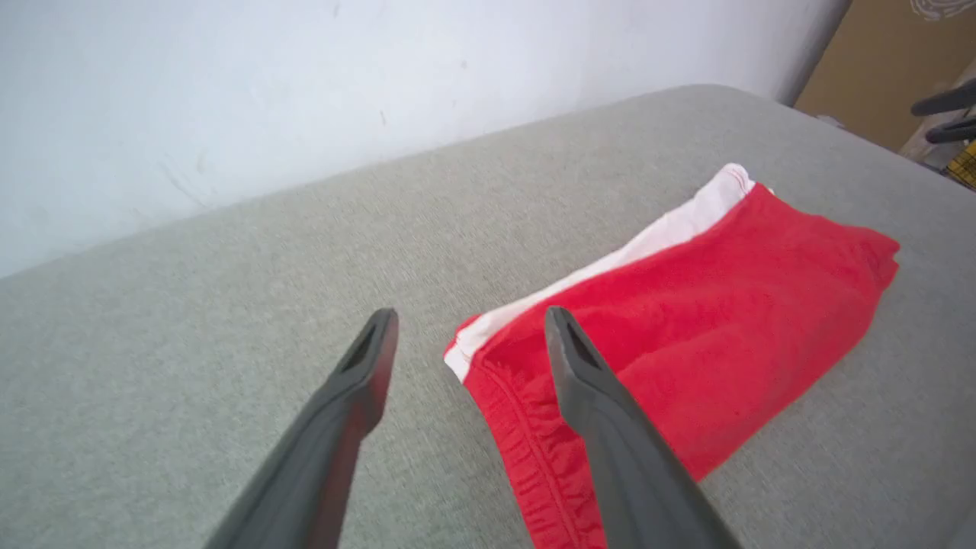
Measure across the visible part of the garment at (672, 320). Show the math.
True size ≈ 15.3 cm
Endpoints: (627, 244), (744, 441)
Size in the image = √((744 − 627)² + (441 − 244)²) = 229 px
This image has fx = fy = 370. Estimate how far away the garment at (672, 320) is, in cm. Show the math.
Depth = focal length × true size / size in the image = 370 × 15.3 / 229 = 24.7 cm
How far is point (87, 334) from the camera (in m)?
0.281
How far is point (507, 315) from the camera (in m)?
0.251
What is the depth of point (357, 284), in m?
0.291
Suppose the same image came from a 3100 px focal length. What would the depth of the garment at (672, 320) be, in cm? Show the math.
Depth = focal length × true size / size in the image = 3100 × 15.3 / 229 = 207.1 cm
